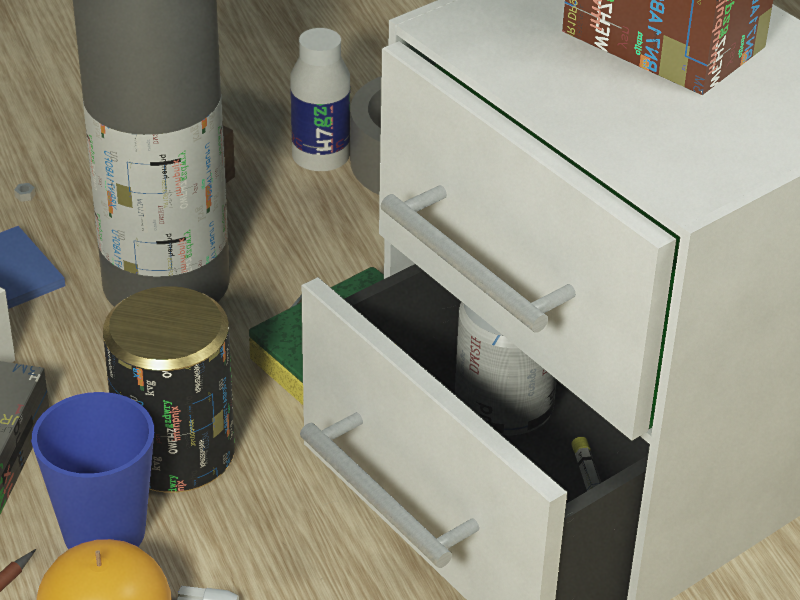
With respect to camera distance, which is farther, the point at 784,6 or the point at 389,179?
the point at 784,6

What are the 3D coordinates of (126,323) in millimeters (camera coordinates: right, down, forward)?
(-161, 14, 1144)

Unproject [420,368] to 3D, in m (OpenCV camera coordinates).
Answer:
(0.011, 0.038, 1.077)

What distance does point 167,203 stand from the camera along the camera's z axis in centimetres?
124.8

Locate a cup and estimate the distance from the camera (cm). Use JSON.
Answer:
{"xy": [96, 447], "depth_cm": 115.7}

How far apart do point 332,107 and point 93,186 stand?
21.5 cm

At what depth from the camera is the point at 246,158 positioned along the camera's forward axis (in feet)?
4.771

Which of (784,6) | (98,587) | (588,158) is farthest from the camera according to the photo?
(784,6)

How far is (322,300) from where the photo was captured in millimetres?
1119

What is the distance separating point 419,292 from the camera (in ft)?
3.904

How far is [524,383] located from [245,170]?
13.83 inches

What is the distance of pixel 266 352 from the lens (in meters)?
1.262

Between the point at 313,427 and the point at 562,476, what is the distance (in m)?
0.170

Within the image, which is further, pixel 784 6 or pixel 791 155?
pixel 784 6

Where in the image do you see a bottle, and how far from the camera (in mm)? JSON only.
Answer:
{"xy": [320, 102], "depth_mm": 1404}

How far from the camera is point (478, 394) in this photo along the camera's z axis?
1200 mm

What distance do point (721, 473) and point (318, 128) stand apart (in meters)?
0.464

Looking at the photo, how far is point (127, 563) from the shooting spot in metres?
1.060

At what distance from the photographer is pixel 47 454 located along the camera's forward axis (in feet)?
3.704
